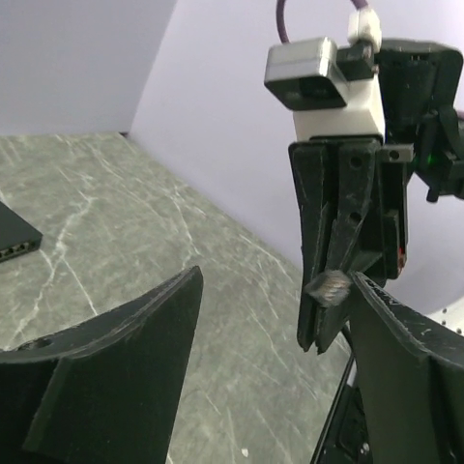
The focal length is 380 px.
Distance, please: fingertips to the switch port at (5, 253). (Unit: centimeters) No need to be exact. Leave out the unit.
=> 45
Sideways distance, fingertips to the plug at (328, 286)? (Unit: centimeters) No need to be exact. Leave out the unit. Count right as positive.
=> +2
